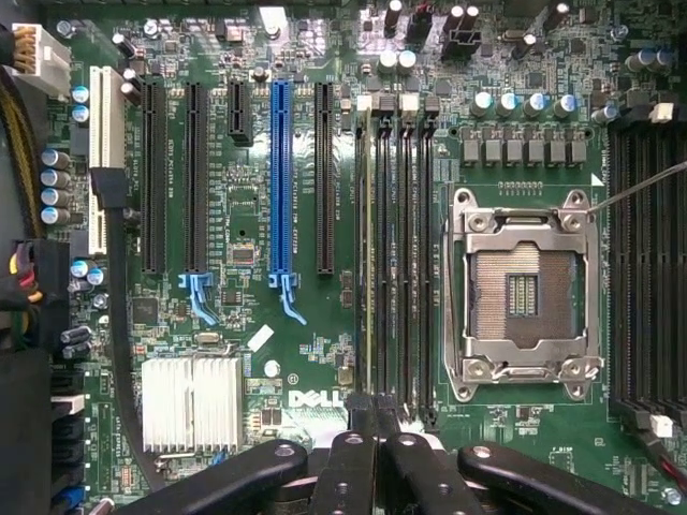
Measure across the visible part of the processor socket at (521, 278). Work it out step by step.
Actual size ≈ 8.4 cm
Edges: (521, 209), (523, 382)
Size in the image = √((523 - 521)² + (382 - 209)²) = 173 px
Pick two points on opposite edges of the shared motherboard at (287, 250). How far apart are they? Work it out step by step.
Actual size ≈ 26.5 cm
Edges: (71, 249), (613, 253)
Size in the image = √((613 - 71)² + (253 - 249)²) = 542 px
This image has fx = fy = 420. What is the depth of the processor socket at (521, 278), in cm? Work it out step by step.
Distance from the camera = focal length · actual size / size in the image = 420 · 8.4 / 173 = 20.4 cm
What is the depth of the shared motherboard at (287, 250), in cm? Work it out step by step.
Distance from the camera = focal length · actual size / size in the image = 420 · 26.5 / 542 = 20.5 cm
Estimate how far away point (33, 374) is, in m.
0.172
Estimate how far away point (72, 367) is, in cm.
20.5
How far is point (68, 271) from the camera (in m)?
0.201
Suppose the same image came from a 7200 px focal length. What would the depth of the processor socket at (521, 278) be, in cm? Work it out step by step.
Distance from the camera = focal length · actual size / size in the image = 7200 · 8.4 / 173 = 349.6 cm
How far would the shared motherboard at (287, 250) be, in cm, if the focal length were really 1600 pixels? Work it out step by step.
Distance from the camera = focal length · actual size / size in the image = 1600 · 26.5 / 542 = 78.2 cm
